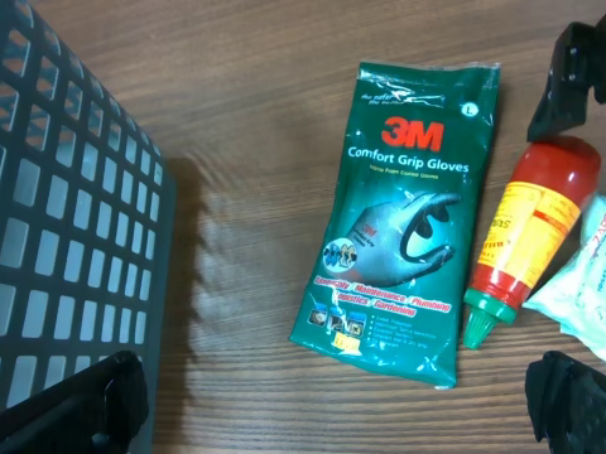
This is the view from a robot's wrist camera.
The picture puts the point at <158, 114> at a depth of 493 mm.
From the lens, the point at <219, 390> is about 373 mm away.
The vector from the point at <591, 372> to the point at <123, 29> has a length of 629 mm.
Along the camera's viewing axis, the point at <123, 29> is 555 mm out.
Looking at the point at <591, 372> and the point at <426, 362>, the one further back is the point at <426, 362>.
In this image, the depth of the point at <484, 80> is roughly 374 mm.
